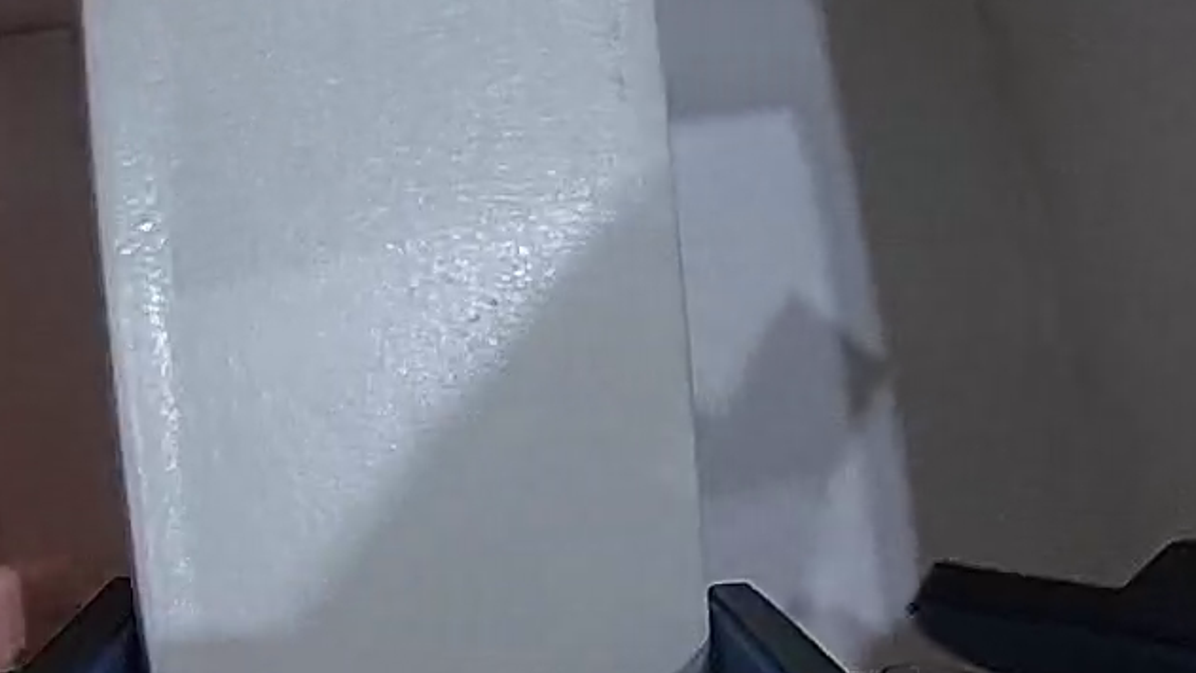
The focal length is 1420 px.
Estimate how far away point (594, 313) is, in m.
0.123
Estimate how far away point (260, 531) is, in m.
0.114
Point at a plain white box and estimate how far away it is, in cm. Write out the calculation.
Location: (398, 302)
Endpoints: (126, 495), (697, 452)
Size in pixels = √((697 − 126)² + (495 − 452)²) = 573 px
Real size ≈ 4.9 cm
Distance from the camera = focal length × real size / size in pixels = 1420 × 4.9 / 573 = 12.1 cm
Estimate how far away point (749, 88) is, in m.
0.197
